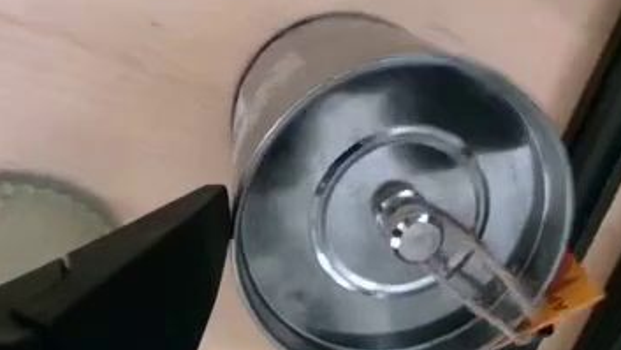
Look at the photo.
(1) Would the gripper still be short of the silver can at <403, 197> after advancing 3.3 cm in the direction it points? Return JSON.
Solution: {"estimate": false}
